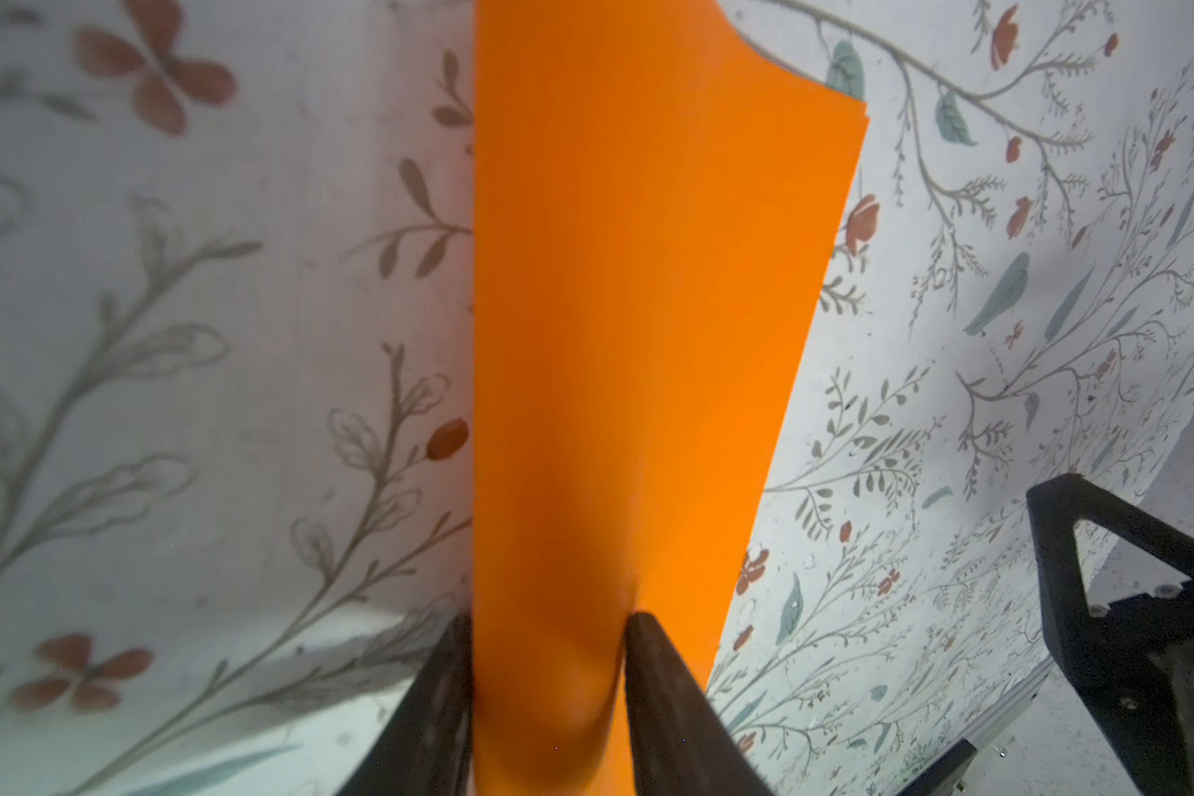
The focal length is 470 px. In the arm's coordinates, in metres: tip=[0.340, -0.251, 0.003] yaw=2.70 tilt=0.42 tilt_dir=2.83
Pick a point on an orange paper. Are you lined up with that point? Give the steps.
Orange paper: at (686, 352)
Where the gripper would land: (551, 644)
Offset right in the picture: about 0.032 m
Offset up in the picture: about 0.050 m
Picture right, in the arm's axes = (cos(yaw), sin(yaw)) = (cos(2.70), sin(2.70)) = (-0.904, 0.427)
Picture up, in the arm's axes = (-sin(yaw), cos(yaw)) = (-0.427, -0.904)
Move = offset right * picture right + offset up * picture up = 0.032 * (-0.904, 0.427) + 0.050 * (-0.427, -0.904) = (-0.050, -0.032) m
New position = tip + move = (0.340, -0.251) + (-0.050, -0.032) = (0.290, -0.283) m
Distance to move = sqrt((-0.050)^2 + (-0.032)^2) = 0.059 m
Lined up (within 0.02 m)? 0.059 >= 0.02, so no
